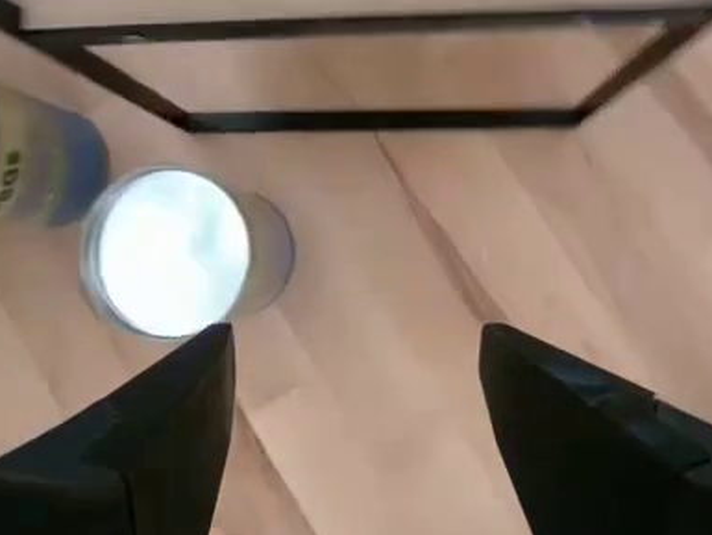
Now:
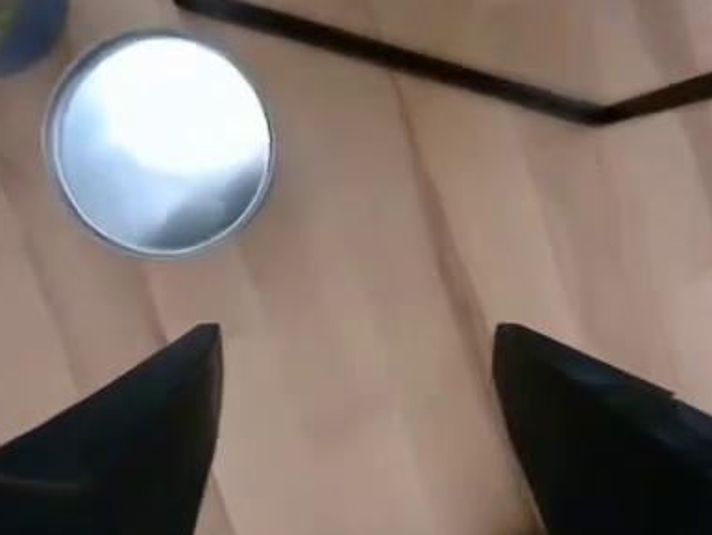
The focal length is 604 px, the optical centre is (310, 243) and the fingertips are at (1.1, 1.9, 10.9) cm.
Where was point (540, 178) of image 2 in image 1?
[532, 185]
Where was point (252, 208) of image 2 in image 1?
[245, 283]
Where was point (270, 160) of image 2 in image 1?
[248, 244]
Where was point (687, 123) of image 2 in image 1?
[658, 89]
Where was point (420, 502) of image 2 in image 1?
[492, 505]
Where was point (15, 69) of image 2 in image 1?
[78, 215]
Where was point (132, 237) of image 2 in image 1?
[162, 327]
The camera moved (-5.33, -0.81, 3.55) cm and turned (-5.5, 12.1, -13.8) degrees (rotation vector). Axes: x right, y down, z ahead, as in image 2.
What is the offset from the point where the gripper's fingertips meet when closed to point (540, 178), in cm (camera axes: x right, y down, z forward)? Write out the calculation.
Match in image 1: (532, 185)
Lens distortion: small
With the camera's turn undone = (532, 185) rotated by (5.5, -12.1, 13.8) degrees = (412, 169)
Shift in x = 412 - 540 = -128 px
Pixels from centre = 412 - 310 = 102 px
Depth = (focal length * move right - pixels from centre * move ahead) / shift = (604 * (-5.33) - 102 * 3.55) / (-128) = (-3219.32 - 362.1) / (-128) = -3581.42 / (-128) = 28.0 cm
Right of the camera = (x - centre x) * depth / focal length = (540 - 310) * 28.0 / 604 = 10.7 cm
Down from the camera = (y - centre y) * depth / focal length = (178 - 243) * 28.0 / 604 = -3.0 cm
From the fingertips = (right, down, depth) - fingertips = (10.7, -3.0, 28.0) - (1.1, 1.9, 10.9) = (9.6, -4.9, 17.1) cm
Would closing now pinch that exact spot? no
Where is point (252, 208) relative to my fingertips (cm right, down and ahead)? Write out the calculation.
Match in image 1: (245, 283)
Lens distortion: small
With the camera's turn undone = (245, 283) rotated by (5.5, -12.1, 13.8) degrees = (111, 193)
Shift in x = 111 - 252 = -141 px
Pixels from centre = 111 - 310 = -199 px
Depth = (focal length * move right - pixels from centre * move ahead) / shift = (604 * (-5.33) - (-199) * 3.55) / (-141) = (-3219.32 - (-706.45)) / (-141) = -2512.87 / (-141) = 17.8 cm
Right of the camera = (x - centre x) * depth / focal length = (252 - 310) * 17.8 / 604 = -1.7 cm
Down from the camera = (y - centre y) * depth / focal length = (208 - 243) * 17.8 / 604 = -1.0 cm
From the fingertips = (right, down, depth) - fingertips = (-1.7, -1.0, 17.8) - (1.1, 1.9, 10.9) = (-2.8, -2.9, 6.9) cm
Would closing now pinch that exact spot? no
